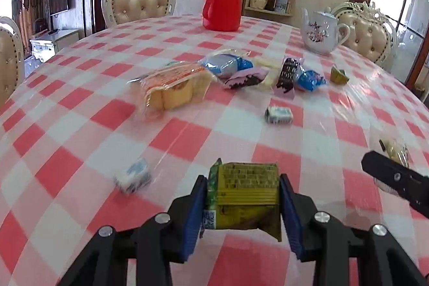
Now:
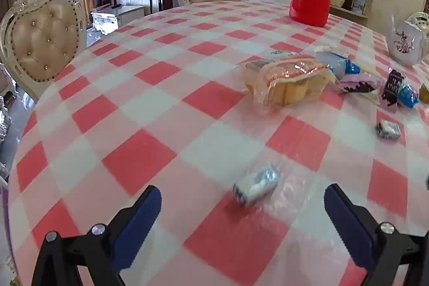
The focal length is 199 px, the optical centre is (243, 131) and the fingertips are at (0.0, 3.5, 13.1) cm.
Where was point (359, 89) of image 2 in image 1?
[248, 82]
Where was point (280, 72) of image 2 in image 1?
[157, 82]
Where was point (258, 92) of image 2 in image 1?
[141, 102]
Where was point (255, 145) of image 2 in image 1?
[140, 146]
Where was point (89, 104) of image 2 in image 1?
[24, 132]
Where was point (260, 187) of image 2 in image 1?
[130, 177]
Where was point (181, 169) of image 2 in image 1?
[85, 174]
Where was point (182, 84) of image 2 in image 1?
[92, 105]
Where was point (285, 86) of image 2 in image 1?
[161, 93]
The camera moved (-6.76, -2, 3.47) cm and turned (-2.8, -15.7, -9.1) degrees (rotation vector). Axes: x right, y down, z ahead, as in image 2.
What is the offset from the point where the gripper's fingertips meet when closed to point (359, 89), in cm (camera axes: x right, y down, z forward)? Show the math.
Match in image 1: (248, 82)
Lens distortion: too large to triangulate
Estimated depth ~ 24.9 cm
Right of the camera ~ 16.9 cm
Down from the camera ~ -6.2 cm
Offset = (right, down, depth) - fingertips = (16.9, -6.2, 24.9) - (0.0, 3.5, 13.1) = (16.9, -9.7, 11.8) cm
Between the fingers? no
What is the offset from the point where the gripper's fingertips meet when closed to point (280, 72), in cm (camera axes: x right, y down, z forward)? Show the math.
Match in image 1: (157, 82)
Lens distortion: too large to triangulate
Estimated depth ~ 19.5 cm
Right of the camera ~ 3.8 cm
Down from the camera ~ -6.0 cm
Offset = (right, down, depth) - fingertips = (3.8, -6.0, 19.5) - (0.0, 3.5, 13.1) = (3.8, -9.5, 6.4) cm
Between the fingers? no
